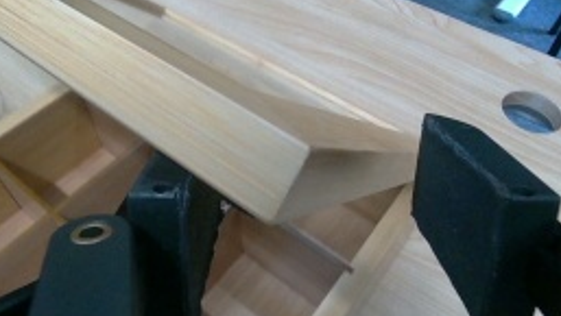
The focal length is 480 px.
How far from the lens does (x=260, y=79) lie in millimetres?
313

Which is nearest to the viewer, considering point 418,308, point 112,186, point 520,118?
point 112,186

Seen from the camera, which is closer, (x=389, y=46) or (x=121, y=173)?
(x=121, y=173)

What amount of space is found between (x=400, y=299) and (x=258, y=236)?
100 mm

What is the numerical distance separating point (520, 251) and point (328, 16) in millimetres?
434

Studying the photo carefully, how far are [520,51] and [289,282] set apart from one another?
12.92 inches

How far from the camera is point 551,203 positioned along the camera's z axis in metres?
0.071

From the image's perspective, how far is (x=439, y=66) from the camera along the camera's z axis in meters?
0.435

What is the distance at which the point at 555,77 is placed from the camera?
43.0 cm

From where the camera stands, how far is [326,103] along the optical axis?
0.948ft

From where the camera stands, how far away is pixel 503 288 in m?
0.076

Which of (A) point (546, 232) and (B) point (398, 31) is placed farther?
(B) point (398, 31)

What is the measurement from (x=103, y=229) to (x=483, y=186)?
0.058 metres

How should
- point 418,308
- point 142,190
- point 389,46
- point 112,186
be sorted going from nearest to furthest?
point 142,190 < point 112,186 < point 418,308 < point 389,46

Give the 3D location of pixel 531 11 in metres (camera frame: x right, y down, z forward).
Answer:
(0.781, -0.456, 1.458)

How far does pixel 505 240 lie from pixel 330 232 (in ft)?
0.821

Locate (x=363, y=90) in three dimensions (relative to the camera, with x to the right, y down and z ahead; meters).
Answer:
(0.072, -0.059, 0.412)

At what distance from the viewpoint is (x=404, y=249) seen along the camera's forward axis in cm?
32.0

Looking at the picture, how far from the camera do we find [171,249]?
0.238ft

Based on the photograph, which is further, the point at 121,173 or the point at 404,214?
the point at 121,173

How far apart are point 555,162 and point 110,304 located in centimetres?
39.1

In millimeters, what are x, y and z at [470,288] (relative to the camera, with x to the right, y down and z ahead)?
(32, 22, 83)

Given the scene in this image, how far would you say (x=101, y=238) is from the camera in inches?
2.57
